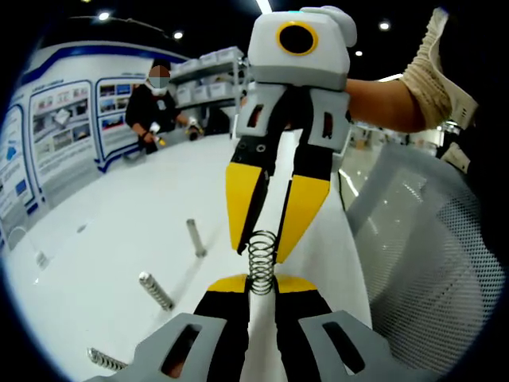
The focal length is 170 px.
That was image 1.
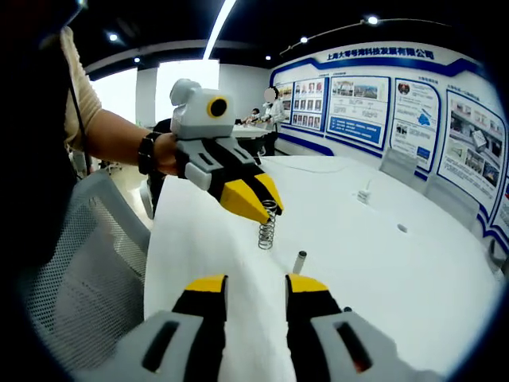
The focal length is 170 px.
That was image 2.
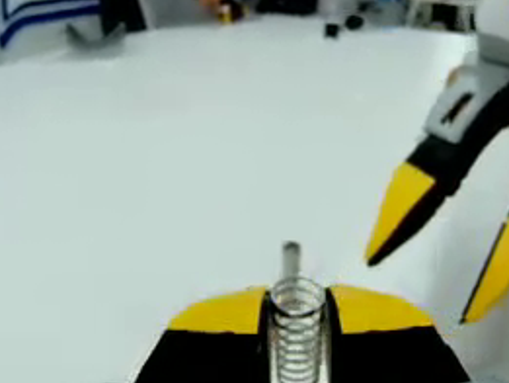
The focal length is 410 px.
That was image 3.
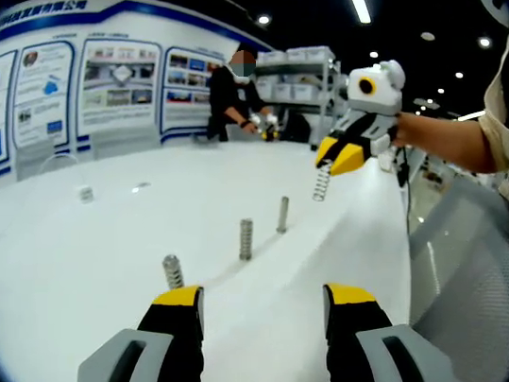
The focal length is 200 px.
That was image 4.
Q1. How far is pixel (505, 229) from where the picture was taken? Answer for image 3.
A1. 147 millimetres

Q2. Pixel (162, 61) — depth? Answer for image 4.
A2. 1770 millimetres

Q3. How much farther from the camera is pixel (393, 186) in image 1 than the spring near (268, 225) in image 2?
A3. 43 millimetres

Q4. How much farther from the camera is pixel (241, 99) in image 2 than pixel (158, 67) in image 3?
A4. 3210 millimetres

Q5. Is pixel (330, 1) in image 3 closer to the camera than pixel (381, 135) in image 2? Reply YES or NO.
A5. NO

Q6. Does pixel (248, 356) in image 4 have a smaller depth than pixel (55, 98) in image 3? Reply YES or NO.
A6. YES

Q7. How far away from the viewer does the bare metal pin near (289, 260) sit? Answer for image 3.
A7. 256 millimetres

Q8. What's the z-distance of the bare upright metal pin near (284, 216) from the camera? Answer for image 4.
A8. 307 millimetres

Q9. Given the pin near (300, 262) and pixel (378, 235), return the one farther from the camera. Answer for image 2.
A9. Pixel (378, 235)

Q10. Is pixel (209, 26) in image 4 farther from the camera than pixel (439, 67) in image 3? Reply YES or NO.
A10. YES

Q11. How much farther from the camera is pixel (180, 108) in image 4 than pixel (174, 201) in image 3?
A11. 1789 millimetres

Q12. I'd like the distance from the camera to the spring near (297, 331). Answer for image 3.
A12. 116 millimetres

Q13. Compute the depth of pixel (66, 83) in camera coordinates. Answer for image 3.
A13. 764 millimetres

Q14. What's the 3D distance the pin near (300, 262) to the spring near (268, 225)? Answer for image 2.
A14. 85 millimetres

